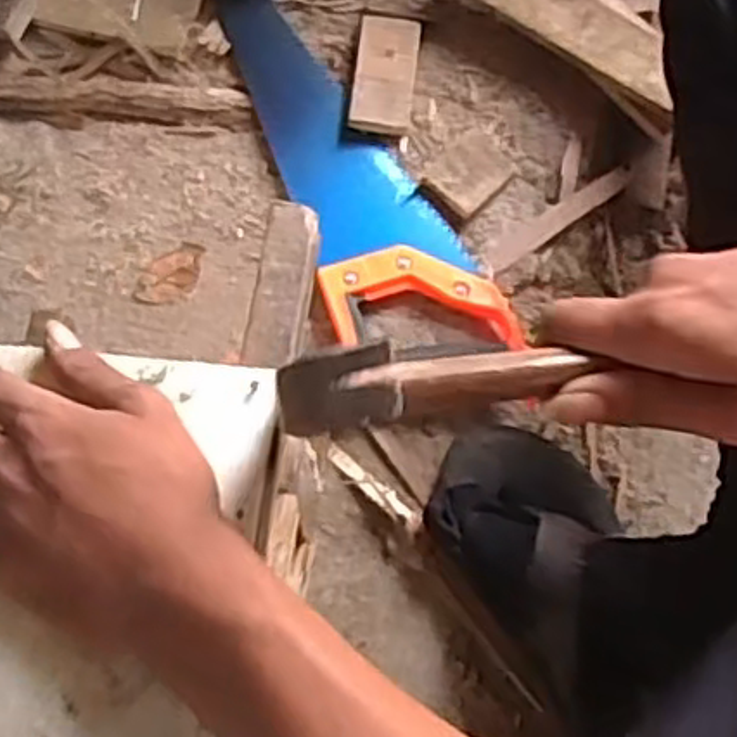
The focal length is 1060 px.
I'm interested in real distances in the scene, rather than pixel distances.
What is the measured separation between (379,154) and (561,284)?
161mm

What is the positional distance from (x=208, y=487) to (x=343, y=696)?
0.338 feet

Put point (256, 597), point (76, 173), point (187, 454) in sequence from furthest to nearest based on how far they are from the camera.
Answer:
point (76, 173), point (187, 454), point (256, 597)

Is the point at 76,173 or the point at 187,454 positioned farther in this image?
the point at 76,173

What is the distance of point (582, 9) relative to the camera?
0.76 m

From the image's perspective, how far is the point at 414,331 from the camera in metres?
0.73

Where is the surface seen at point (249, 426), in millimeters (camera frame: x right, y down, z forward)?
(-50, 23, 441)

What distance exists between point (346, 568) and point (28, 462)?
32.4 cm

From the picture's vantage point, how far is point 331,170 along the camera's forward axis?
76.7 centimetres

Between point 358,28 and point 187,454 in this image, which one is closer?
point 187,454

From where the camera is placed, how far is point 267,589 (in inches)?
14.43

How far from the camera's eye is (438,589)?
0.69m

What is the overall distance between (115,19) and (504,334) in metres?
0.38

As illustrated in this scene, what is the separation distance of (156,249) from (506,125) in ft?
0.89

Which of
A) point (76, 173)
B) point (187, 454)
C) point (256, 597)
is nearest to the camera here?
point (256, 597)

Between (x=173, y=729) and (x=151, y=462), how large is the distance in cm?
10.0

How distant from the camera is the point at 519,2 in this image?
767 millimetres

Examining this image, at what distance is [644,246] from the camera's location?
0.80 metres

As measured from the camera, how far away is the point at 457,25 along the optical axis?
791 mm

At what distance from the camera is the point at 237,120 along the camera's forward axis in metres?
0.78

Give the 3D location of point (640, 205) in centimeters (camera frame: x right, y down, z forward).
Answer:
(19.4, -12.0, 78.2)

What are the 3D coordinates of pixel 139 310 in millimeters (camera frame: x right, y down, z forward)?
(-163, -42, 738)
